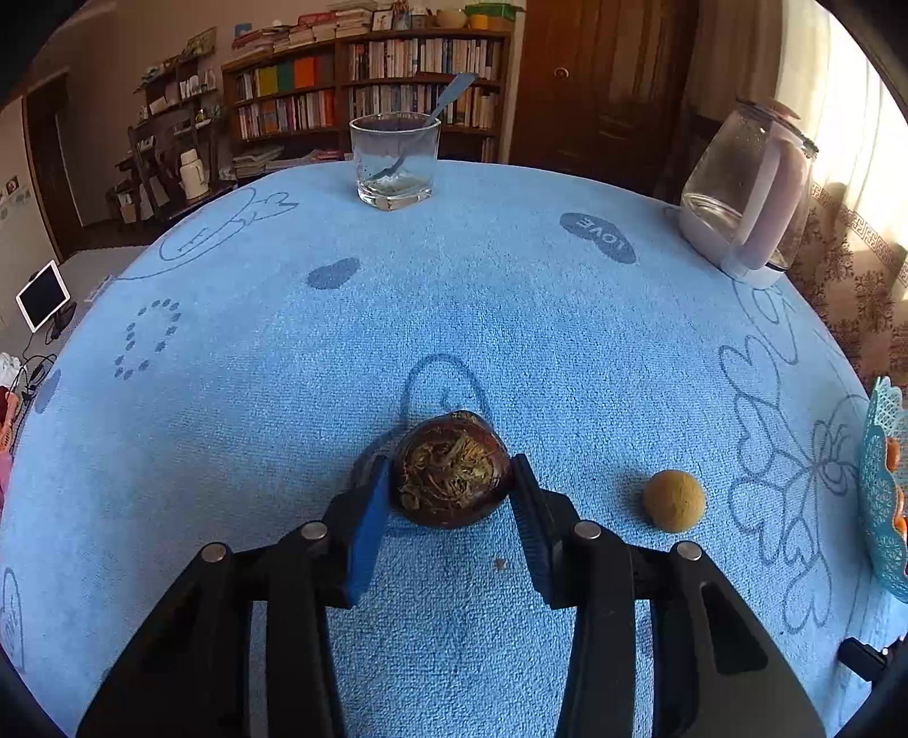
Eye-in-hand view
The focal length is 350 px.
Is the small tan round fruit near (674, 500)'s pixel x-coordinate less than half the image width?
No

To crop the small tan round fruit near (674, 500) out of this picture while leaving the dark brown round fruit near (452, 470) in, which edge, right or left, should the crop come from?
Right

